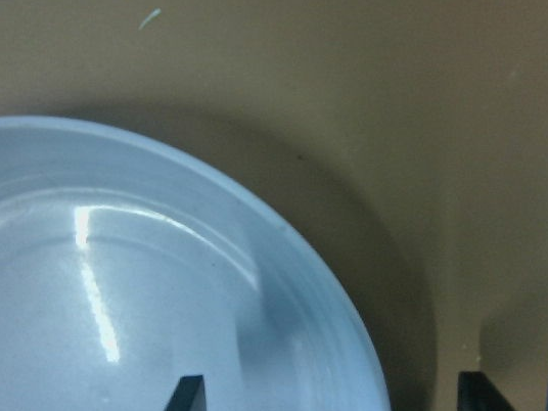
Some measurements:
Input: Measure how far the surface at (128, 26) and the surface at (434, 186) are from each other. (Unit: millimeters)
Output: approx. 102 millimeters
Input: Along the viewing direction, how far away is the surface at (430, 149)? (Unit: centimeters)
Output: approx. 13.9 centimeters
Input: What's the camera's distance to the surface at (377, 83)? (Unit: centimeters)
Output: approx. 13.7 centimeters
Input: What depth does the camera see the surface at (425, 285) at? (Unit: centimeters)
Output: approx. 14.8 centimeters
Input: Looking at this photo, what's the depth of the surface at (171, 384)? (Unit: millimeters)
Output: approx. 166 millimeters
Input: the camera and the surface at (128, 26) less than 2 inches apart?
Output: no
